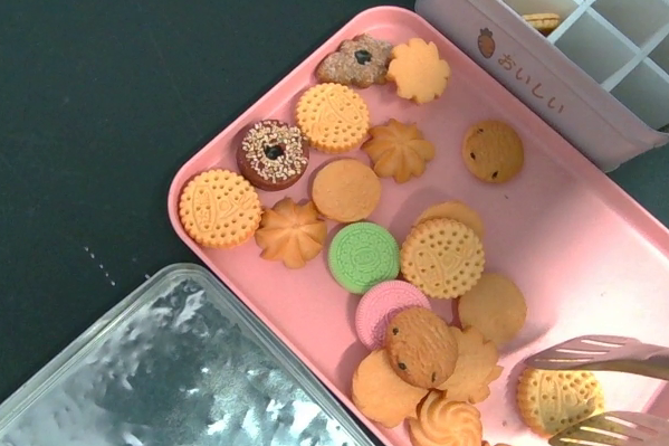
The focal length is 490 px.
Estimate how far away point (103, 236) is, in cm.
29.3
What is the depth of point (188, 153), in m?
0.31
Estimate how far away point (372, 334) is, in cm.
27.6
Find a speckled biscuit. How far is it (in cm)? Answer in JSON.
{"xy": [419, 337], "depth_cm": 26.5}
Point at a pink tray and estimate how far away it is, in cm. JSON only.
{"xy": [609, 275], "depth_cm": 30.3}
